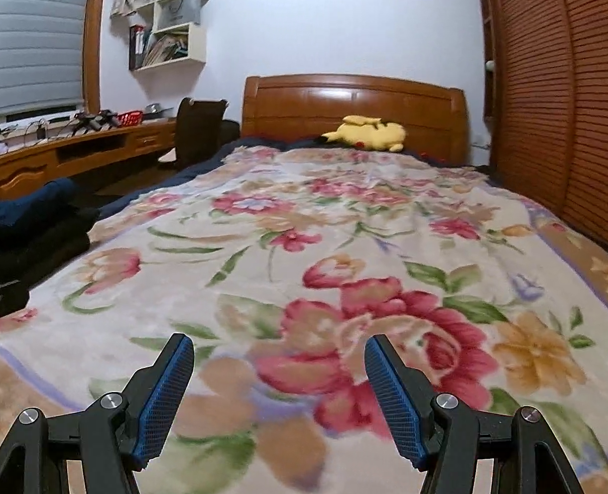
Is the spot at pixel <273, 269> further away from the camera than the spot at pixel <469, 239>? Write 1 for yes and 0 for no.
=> 0
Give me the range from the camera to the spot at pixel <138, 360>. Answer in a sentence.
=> The distance between the lens and the spot at pixel <138, 360> is 27.2 centimeters.
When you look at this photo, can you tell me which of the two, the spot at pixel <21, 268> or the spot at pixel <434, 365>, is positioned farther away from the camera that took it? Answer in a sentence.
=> Depth comparison of the spot at pixel <21, 268> and the spot at pixel <434, 365>: the farther is the spot at pixel <21, 268>.
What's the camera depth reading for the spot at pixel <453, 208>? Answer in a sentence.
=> The estimated depth of the spot at pixel <453, 208> from the camera is 80.3 centimeters.
